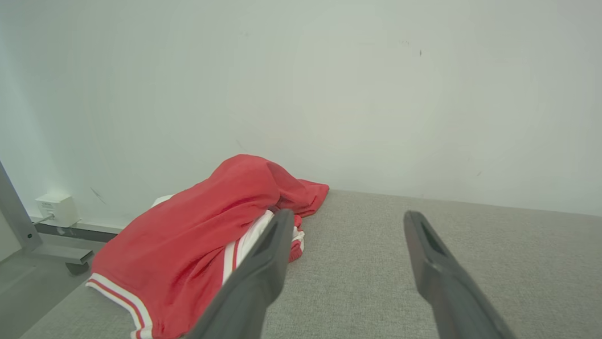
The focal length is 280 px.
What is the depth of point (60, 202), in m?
0.77
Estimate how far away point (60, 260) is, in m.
0.70
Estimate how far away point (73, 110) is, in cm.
67.7
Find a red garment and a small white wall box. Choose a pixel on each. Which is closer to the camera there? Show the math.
Red garment: at (164, 265), depth ~ 26.0 cm
Small white wall box: at (56, 203), depth ~ 76.0 cm
Compare the depths: 26.0 < 76.0
Closer to the camera: red garment
